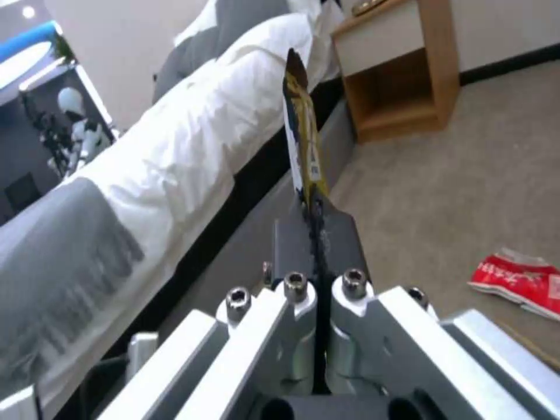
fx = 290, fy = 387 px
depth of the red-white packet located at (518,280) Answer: 613 millimetres
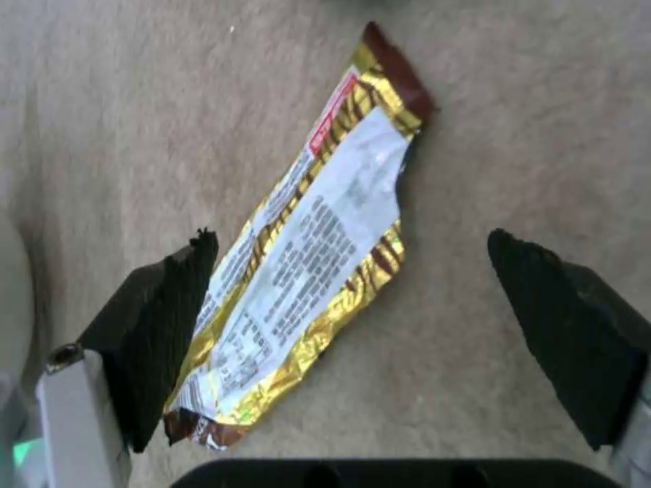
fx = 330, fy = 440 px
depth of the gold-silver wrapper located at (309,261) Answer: 165 millimetres
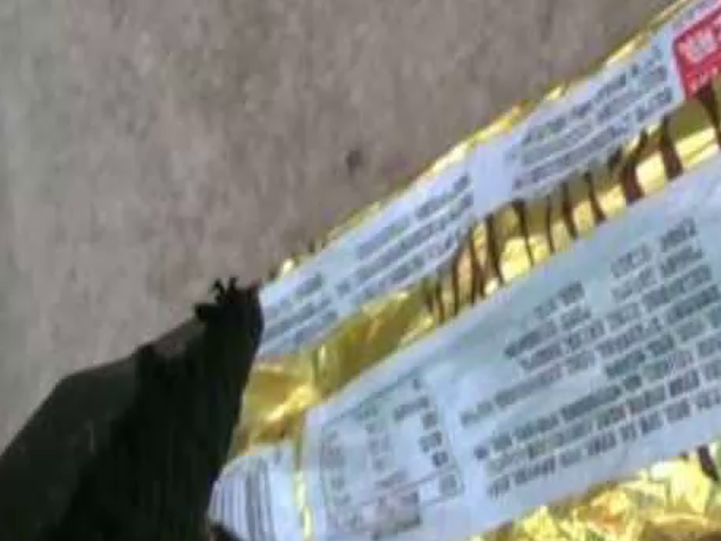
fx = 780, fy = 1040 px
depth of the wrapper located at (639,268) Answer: 141 millimetres
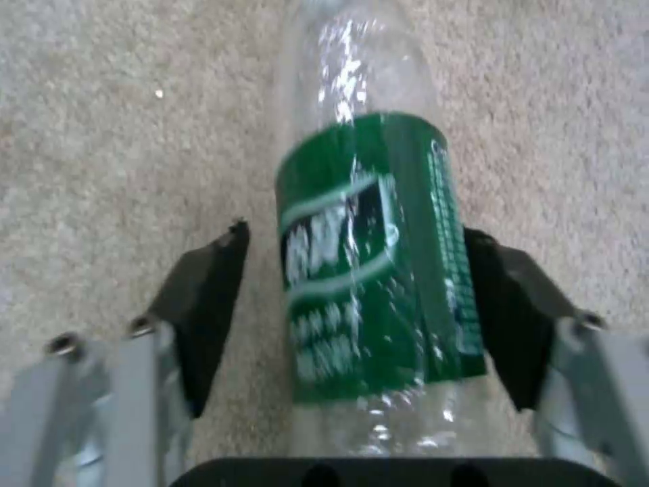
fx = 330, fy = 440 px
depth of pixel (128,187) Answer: 135 millimetres
